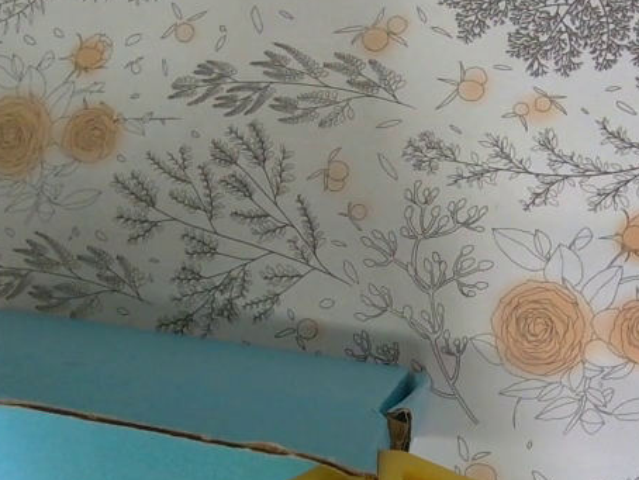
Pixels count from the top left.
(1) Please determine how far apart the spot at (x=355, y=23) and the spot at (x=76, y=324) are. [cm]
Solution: 17.7 centimeters
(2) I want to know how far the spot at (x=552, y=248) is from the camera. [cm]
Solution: 21.7 centimeters
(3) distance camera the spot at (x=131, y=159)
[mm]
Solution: 265 millimeters
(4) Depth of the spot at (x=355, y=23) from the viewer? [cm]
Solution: 24.8 centimeters
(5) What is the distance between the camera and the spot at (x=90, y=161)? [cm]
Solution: 27.0 centimeters
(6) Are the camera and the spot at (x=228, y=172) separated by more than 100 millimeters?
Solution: yes
